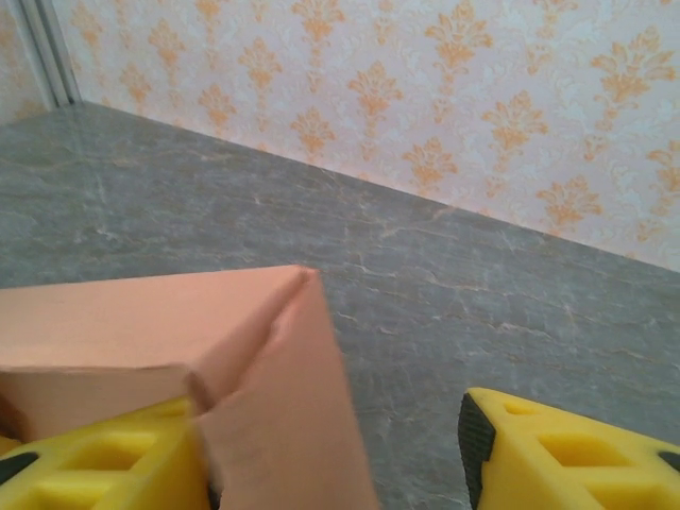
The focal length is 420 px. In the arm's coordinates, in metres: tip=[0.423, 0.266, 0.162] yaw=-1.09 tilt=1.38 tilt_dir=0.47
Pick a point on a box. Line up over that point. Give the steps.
Box: at (271, 414)
Going straight down, the gripper lands at: (345, 407)
Error right in the image ≈ -0.014 m
Error up in the image ≈ -0.016 m
Image right, in the arm's axes = (cos(yaw), sin(yaw)) = (cos(-1.09), sin(-1.09)) = (0.462, -0.887)
Image up, in the arm's axes = (-sin(yaw), cos(yaw)) = (0.887, 0.462)
Move = error right × image right + error up × image up = -0.014 × (0.462, -0.887) + (-0.016) × (0.887, 0.462) = (-0.021, 0.005) m
Goal = tip + move = (0.423, 0.266) + (-0.021, 0.005) = (0.402, 0.271) m
Distance to move = √((-0.021)² + 0.005²) = 0.022 m
Lined up to begin with (within 0.02 m)? 0.022 ≥ 0.02, so no
